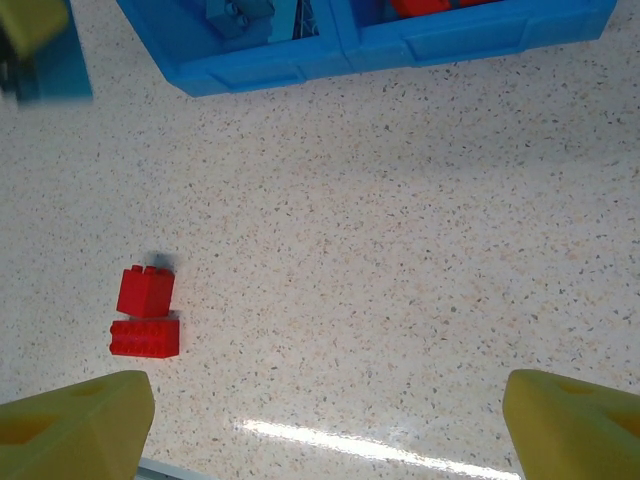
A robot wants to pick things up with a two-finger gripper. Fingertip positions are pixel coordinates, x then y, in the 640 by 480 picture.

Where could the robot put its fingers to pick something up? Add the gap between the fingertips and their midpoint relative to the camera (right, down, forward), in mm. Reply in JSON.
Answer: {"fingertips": [[118, 316], [178, 309]], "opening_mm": 75, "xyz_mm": [-163, 64, 364]}

